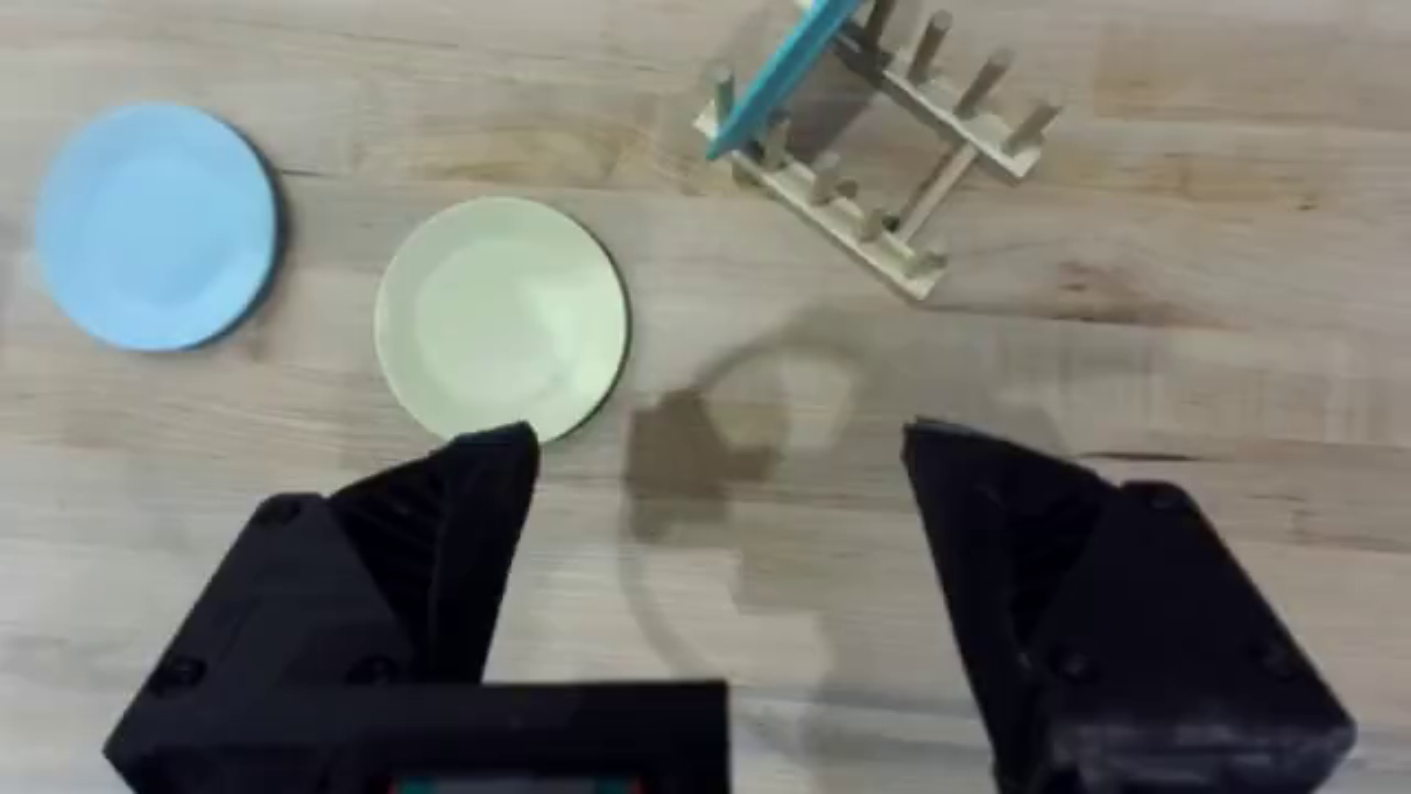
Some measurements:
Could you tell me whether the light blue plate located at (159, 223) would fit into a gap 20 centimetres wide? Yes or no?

Yes.

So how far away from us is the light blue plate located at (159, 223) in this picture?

Somewhere near 14.9 inches.

